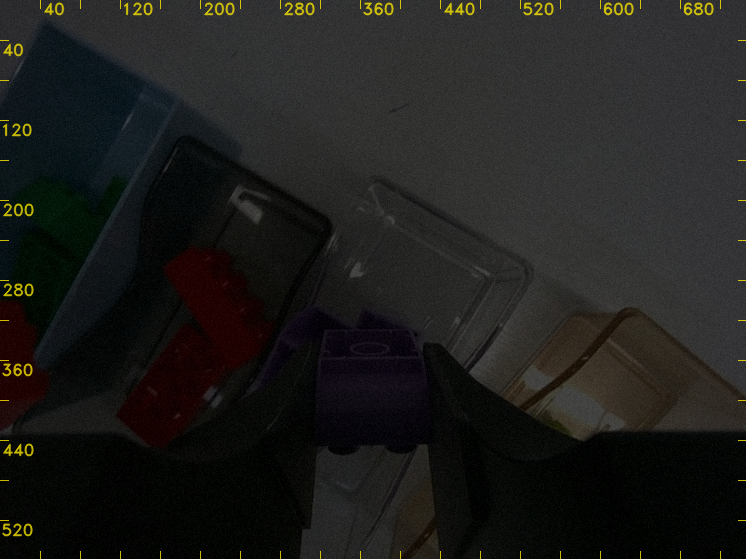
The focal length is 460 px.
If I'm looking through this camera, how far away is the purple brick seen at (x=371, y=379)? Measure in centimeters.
12.3 cm

